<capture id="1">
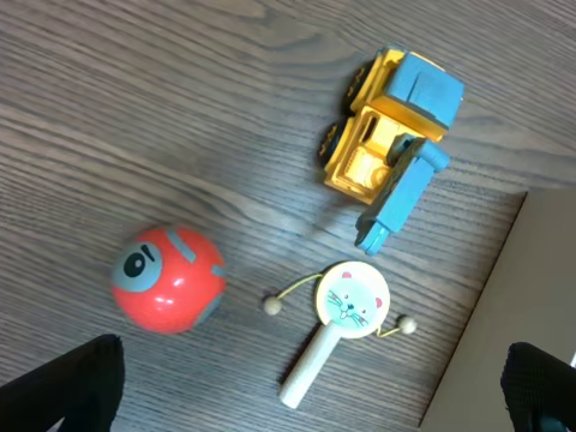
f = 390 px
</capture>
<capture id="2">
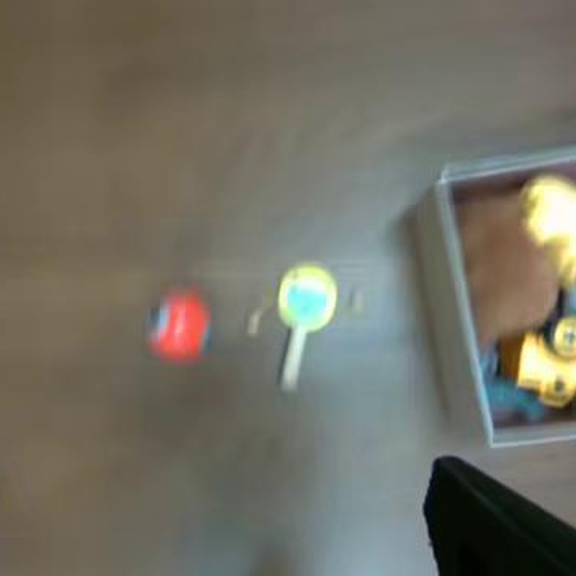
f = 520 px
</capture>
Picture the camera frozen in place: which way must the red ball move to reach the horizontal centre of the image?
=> right
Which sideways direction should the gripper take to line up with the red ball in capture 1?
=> left
